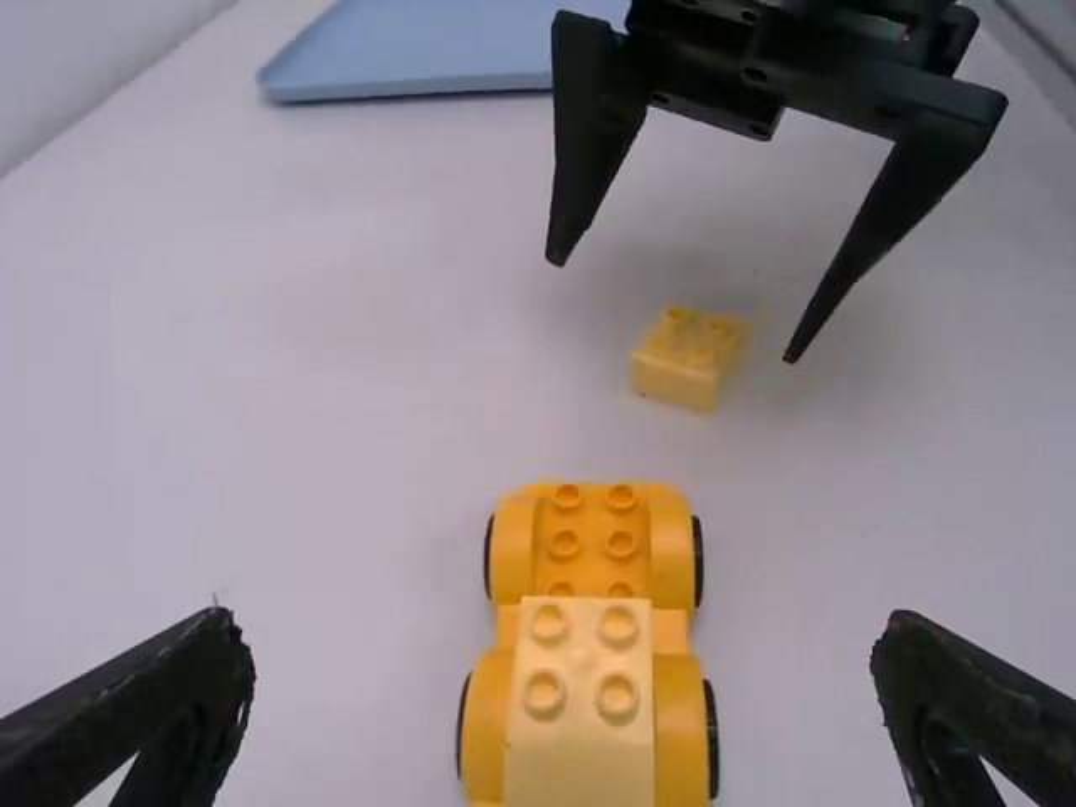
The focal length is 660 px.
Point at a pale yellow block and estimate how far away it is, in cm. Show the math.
Position in the image: (580, 701)
Opposite edges: (510, 701), (653, 701)
Apparent span = 653 - 510 = 143 px
Real span ~ 3.2 cm
Distance from the camera = focal length * real span / apparent span = 660 * 3.2 / 143 = 14.8 cm
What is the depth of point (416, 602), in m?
0.204
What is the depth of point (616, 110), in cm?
22.3
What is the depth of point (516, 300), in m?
0.300
